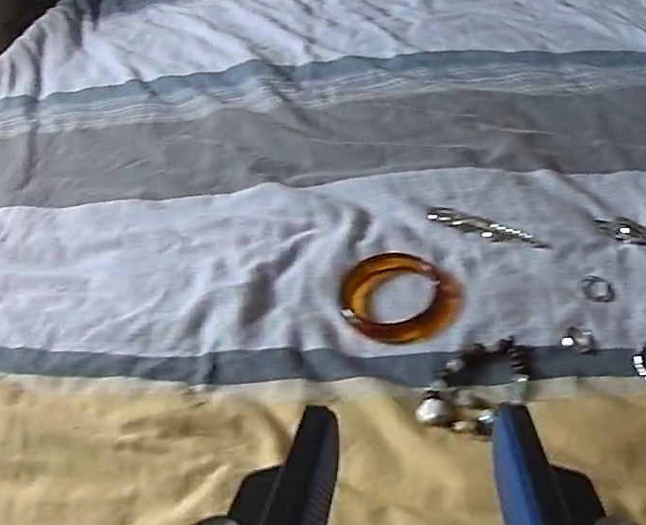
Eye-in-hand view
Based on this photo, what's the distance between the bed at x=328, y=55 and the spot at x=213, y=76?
5.9 inches
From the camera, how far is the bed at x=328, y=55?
27.8 inches
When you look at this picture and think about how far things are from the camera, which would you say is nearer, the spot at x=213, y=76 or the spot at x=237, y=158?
The spot at x=237, y=158
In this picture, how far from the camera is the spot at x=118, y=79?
30.7 inches
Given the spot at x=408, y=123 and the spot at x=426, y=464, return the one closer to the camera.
The spot at x=426, y=464
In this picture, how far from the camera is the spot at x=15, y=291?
19.5 inches
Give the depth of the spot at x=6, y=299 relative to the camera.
19.3 inches
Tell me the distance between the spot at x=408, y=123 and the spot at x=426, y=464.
13.8 inches
